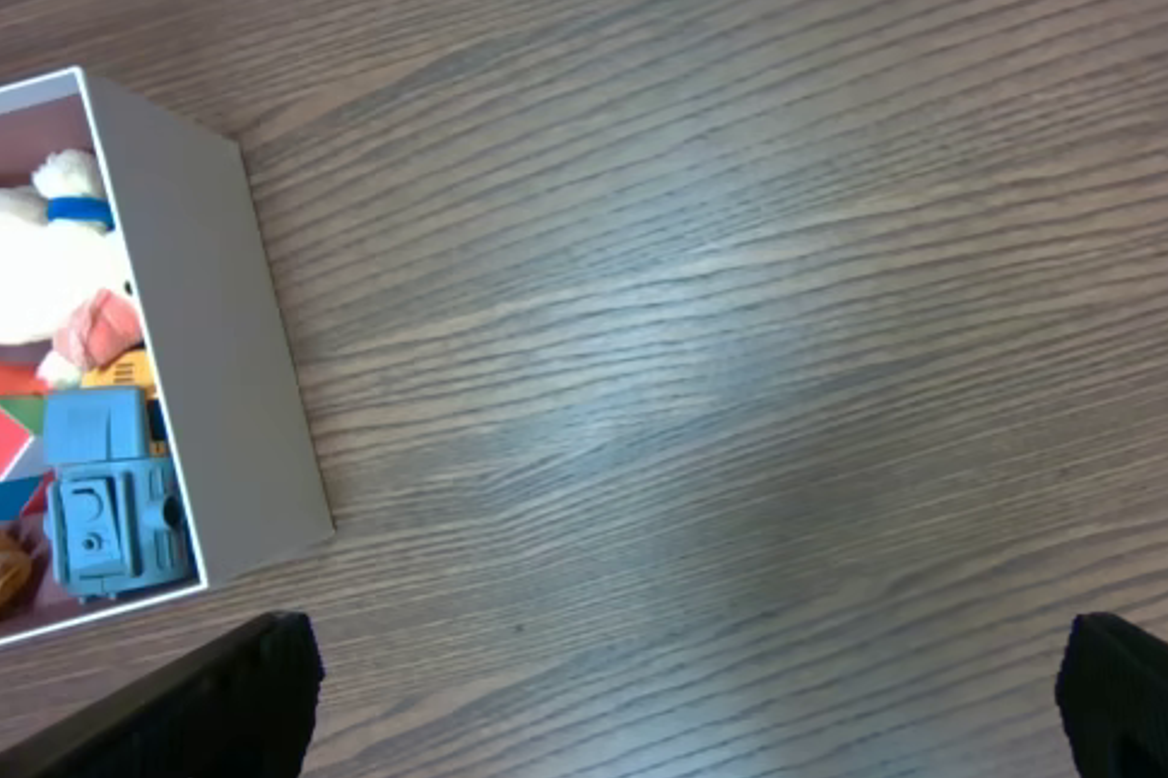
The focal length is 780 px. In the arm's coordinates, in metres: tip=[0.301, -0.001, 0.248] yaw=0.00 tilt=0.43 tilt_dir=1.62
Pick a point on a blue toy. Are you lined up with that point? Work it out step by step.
Blue toy: pixel (114, 494)
Going straight down, the gripper lands at: (693, 450)
Gap right in the picture ~ -0.219 m
Gap up in the picture ~ -0.013 m
Picture right, in the arm's axes = (cos(yaw), sin(yaw)) = (cos(0.00), sin(0.00)) = (1.000, 0.000)
Picture up, in the arm's axes = (-sin(yaw), cos(yaw)) = (0.000, 1.000)
Move = gap right * picture right + gap up * picture up = -0.219 * (1.000, 0.000) + (-0.013) * (0.000, 1.000) = (-0.219, -0.013) m
Target = tip + move = (0.301, -0.001) + (-0.219, -0.013) = (0.082, -0.014) m
Length of the move = sqrt((-0.219)**2 + (-0.013)**2) = 0.219 m
Lined up (within 0.02 m)? 0.219 >= 0.02, so no
